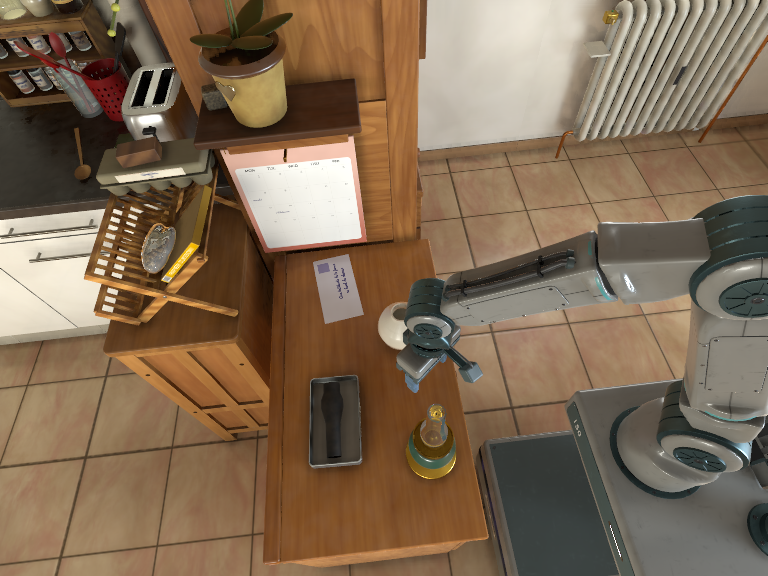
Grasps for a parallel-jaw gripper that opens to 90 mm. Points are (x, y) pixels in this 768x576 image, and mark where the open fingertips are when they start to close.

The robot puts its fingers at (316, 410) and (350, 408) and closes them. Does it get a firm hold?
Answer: Yes

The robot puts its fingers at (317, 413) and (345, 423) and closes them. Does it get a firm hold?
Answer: Yes

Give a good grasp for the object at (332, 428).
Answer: [[320, 420], [346, 419]]

